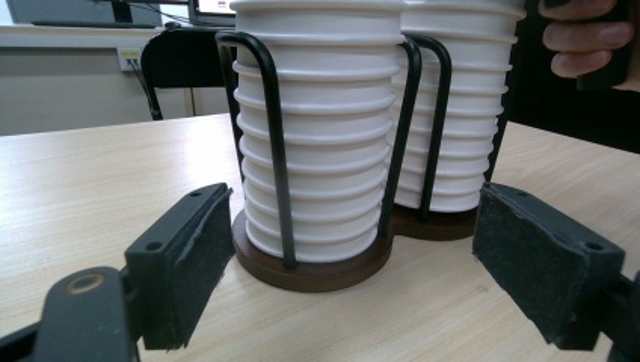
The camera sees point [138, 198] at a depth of 26.4 cm.
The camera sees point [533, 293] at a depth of 7.7 cm.
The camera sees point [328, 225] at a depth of 17.3 cm.
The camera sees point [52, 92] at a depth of 119.3 cm.
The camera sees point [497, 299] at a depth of 17.7 cm.
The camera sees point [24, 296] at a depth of 16.8 cm.
